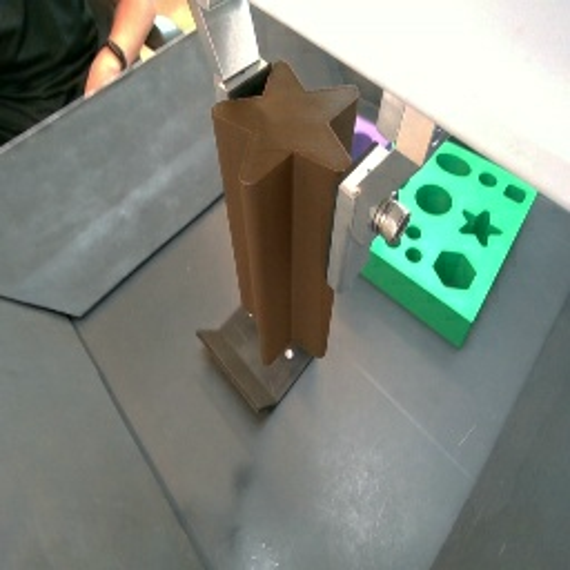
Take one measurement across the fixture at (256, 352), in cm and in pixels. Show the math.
Real size ≈ 11.8 cm
Edge pixels: (228, 318), (287, 390)
Size in pixels = sqrt((287 - 228)^2 + (390 - 318)^2) = 93 px
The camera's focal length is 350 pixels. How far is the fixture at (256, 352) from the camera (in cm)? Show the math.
Distance = focal length * real size / size in pixels = 350 * 11.8 / 93 = 44.4 cm
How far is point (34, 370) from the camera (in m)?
0.423
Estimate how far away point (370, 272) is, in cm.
50.2
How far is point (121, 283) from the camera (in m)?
0.558
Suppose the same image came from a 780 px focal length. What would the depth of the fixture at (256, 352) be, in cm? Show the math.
Distance = focal length * real size / size in pixels = 780 * 11.8 / 93 = 99.0 cm
